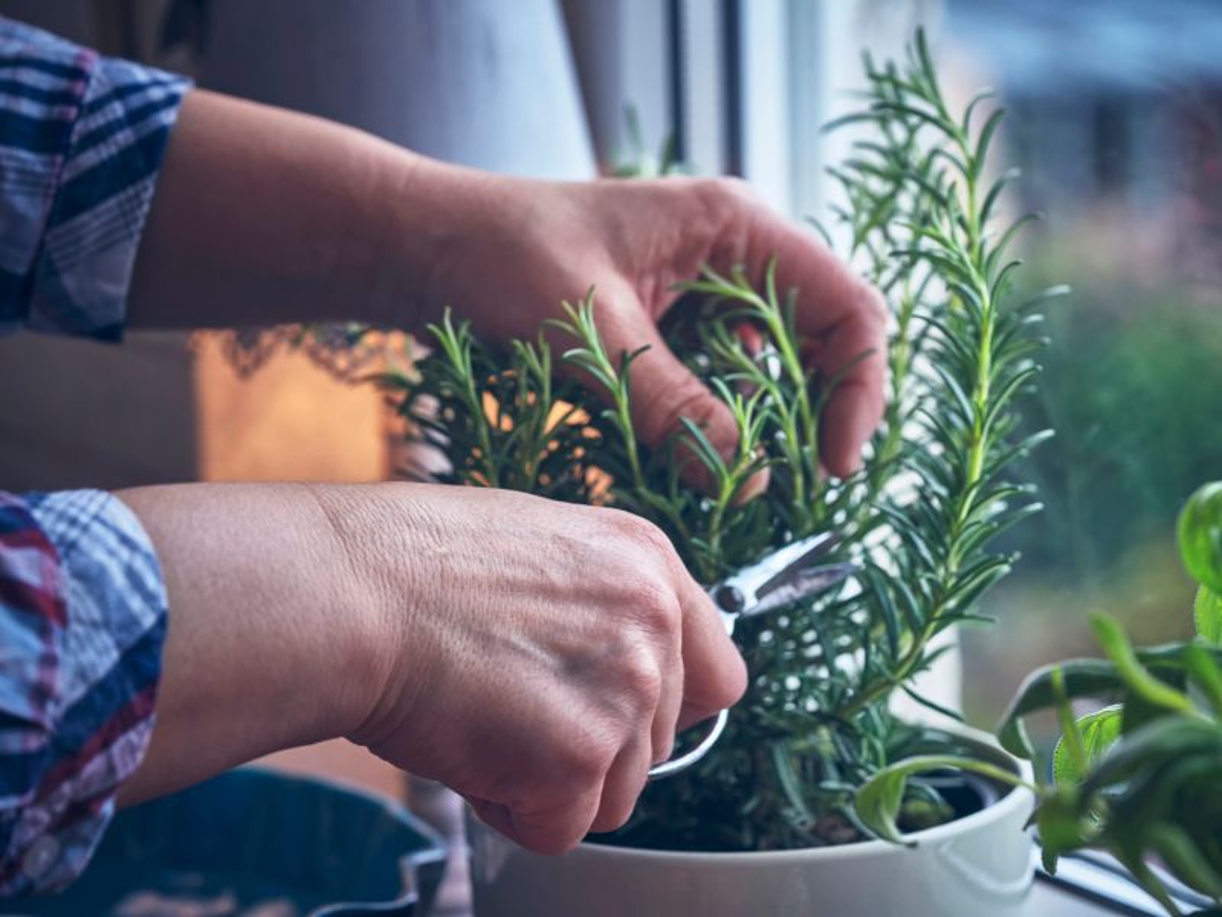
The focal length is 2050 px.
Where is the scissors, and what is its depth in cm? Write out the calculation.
Location: (762, 599)
Edge pixels: (656, 777), (821, 532)
Span in pixels = sqrt((821 - 656)^2 + (777 - 532)^2) = 295 px
Physical span ≈ 8.0 cm
Depth = focal length * physical span / span in pixels = 2050 * 8.0 / 295 = 55.6 cm
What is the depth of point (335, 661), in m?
0.479
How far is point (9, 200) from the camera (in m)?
0.687
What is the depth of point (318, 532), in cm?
48.9
